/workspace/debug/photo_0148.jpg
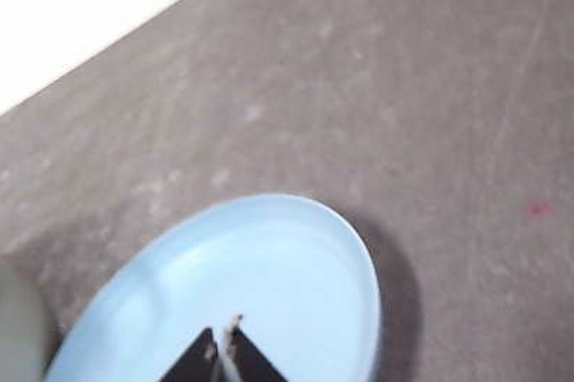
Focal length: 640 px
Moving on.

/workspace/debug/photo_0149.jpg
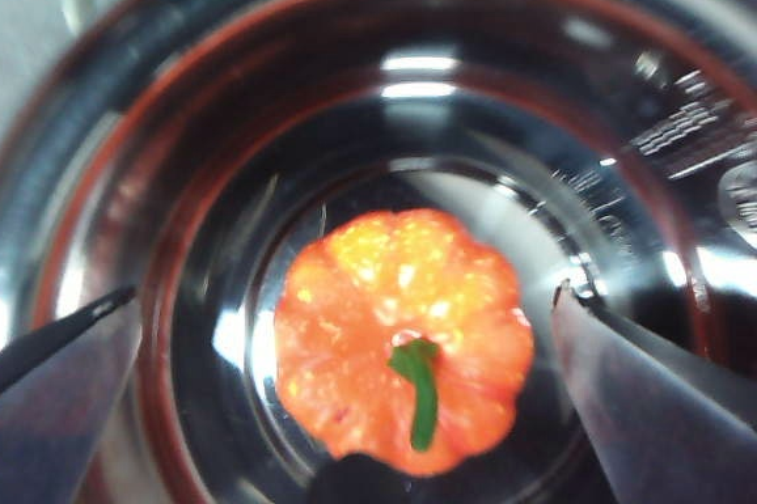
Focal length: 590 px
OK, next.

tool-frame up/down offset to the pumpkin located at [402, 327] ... down 16 millimeters
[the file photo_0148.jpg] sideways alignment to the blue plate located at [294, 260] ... right 39 millimeters
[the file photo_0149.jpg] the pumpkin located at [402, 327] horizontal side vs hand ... right
